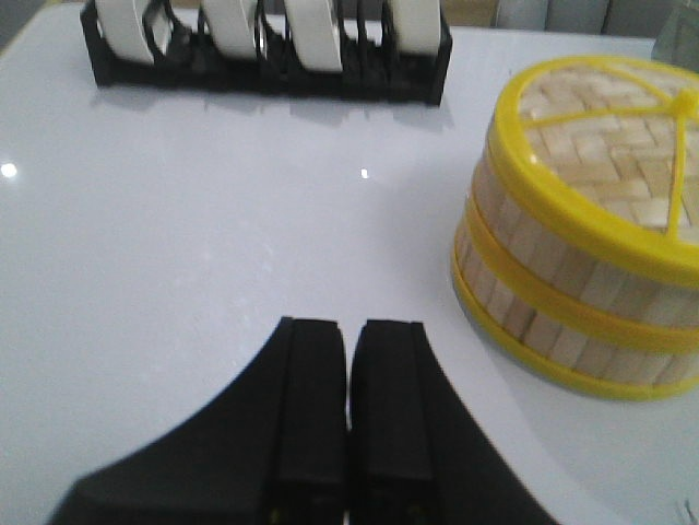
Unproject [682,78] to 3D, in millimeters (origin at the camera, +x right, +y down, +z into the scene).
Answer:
(248, -119, 403)

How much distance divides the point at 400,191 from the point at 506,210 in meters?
0.19

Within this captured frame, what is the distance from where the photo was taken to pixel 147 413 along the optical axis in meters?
0.34

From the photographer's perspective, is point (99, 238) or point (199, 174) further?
point (199, 174)

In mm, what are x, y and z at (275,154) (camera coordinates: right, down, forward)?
(-78, -87, 559)

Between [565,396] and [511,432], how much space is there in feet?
0.17

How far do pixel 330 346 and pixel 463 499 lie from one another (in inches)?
1.61

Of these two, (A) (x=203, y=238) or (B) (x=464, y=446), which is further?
(A) (x=203, y=238)

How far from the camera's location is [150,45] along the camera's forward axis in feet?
1.97

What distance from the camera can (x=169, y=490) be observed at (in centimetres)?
6.4

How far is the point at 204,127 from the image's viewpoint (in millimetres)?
582

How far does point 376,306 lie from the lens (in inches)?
16.52

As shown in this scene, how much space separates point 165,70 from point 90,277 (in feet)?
0.98

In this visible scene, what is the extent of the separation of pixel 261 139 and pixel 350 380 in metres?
0.50

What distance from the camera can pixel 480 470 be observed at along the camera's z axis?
0.243 ft

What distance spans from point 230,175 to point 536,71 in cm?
29.1

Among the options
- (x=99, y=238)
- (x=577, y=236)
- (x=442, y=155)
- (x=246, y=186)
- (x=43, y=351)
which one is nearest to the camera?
(x=577, y=236)

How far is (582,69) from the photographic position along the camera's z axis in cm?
40.3

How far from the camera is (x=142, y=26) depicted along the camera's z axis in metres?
0.58

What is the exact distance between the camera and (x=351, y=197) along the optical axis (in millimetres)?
517

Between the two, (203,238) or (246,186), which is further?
(246,186)

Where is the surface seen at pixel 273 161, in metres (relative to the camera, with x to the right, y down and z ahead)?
(-0.079, -0.079, 0.549)

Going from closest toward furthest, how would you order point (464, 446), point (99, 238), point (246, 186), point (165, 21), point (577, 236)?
1. point (464, 446)
2. point (577, 236)
3. point (99, 238)
4. point (246, 186)
5. point (165, 21)
